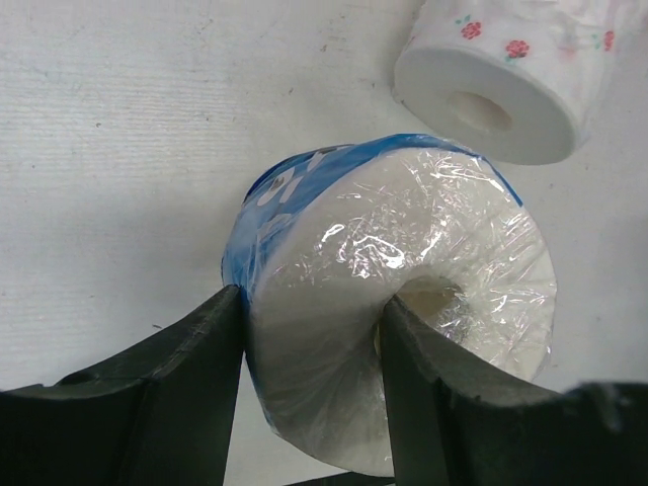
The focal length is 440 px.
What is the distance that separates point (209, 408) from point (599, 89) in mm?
224

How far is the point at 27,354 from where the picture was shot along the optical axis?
238mm

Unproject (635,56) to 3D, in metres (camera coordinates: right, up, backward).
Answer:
(0.249, 0.149, -0.345)

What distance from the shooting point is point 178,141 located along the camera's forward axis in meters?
0.248

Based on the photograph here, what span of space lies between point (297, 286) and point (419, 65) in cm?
15.9

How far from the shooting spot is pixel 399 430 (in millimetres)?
95

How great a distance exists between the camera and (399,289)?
0.131m

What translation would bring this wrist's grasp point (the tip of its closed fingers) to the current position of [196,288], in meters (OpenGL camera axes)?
(-0.072, -0.008, -0.113)

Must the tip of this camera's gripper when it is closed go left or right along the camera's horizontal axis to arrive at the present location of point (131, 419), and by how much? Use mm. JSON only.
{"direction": "left", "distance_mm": 22}

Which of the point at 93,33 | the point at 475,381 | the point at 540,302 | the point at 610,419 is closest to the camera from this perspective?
the point at 610,419

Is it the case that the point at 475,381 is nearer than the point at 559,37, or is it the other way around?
the point at 475,381

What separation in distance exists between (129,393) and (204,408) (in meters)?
0.034

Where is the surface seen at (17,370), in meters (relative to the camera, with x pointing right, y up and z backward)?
(-0.168, -0.070, -0.238)

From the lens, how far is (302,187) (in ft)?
0.455

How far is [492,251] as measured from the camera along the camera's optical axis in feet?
0.454

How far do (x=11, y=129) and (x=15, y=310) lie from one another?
0.312 feet

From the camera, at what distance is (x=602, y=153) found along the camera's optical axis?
34.9 cm

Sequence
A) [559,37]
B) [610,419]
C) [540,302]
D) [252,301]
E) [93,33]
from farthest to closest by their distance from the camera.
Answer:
[93,33], [559,37], [540,302], [252,301], [610,419]

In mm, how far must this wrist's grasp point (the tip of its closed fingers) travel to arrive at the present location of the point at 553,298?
83

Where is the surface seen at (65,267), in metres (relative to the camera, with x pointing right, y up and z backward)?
(-0.141, -0.014, -0.239)

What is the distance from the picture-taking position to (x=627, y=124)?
1.157 ft

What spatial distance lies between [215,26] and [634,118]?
0.334 meters

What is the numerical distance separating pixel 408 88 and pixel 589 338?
27.4 cm

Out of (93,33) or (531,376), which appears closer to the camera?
(531,376)

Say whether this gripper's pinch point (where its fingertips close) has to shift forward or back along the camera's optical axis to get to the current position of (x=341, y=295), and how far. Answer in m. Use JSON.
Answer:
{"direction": "back", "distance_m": 0.023}

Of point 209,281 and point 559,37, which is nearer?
point 559,37

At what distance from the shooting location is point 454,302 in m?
0.139
